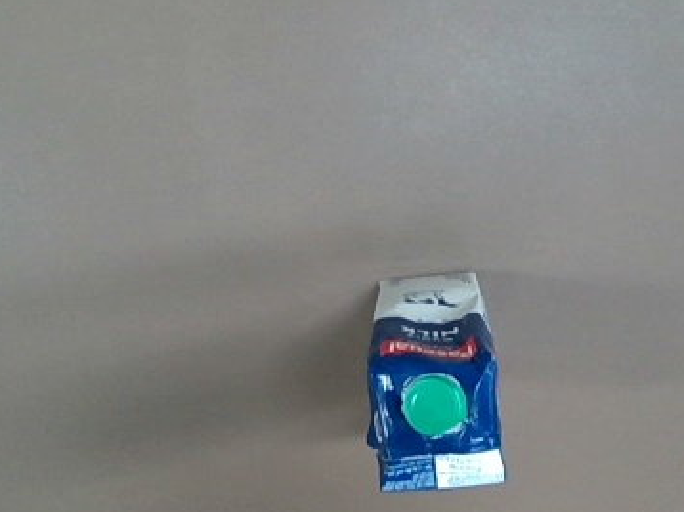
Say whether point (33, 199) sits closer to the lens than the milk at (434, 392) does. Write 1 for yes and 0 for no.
0
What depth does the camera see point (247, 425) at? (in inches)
It's 23.9 in away.
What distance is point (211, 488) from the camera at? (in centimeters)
Looks like 61.8 cm.
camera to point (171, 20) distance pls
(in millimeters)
Roughly 567 mm.
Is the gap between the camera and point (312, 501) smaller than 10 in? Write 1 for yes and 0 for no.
0
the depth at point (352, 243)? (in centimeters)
Estimated at 57.7 cm.
